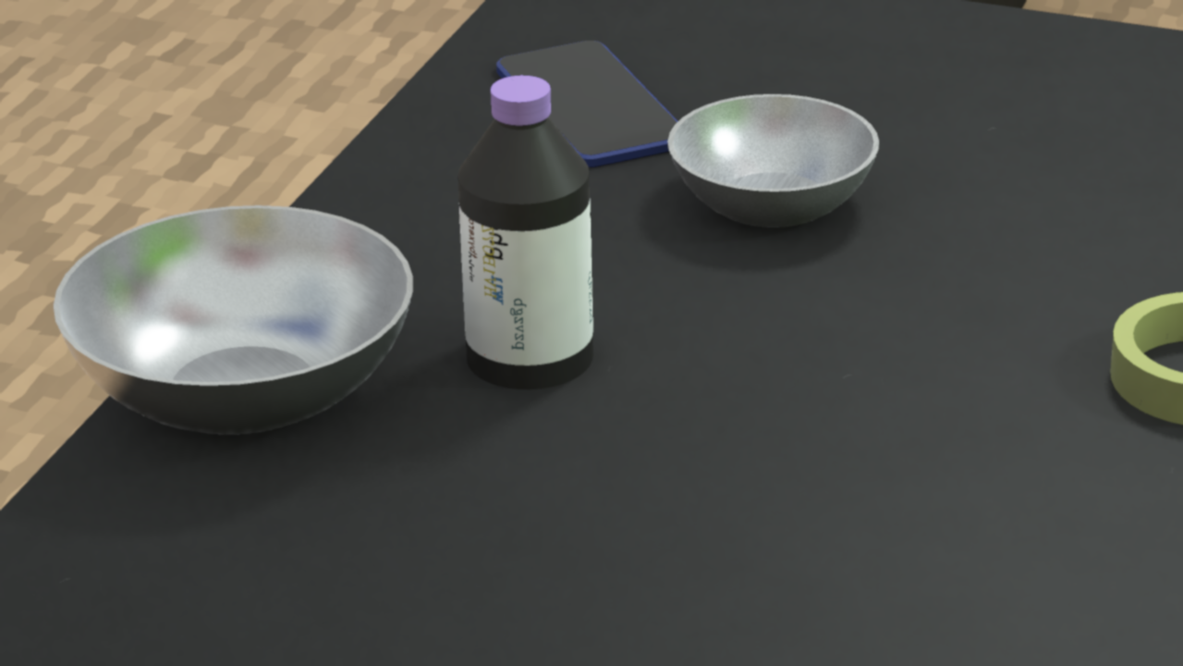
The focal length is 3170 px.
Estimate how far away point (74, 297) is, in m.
1.64
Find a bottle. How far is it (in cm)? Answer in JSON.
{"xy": [526, 245], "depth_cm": 160.8}
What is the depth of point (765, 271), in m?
1.75
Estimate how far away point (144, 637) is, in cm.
147.1
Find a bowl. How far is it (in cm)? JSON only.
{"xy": [235, 315], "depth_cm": 170.1}
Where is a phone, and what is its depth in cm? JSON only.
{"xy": [596, 102], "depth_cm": 191.9}
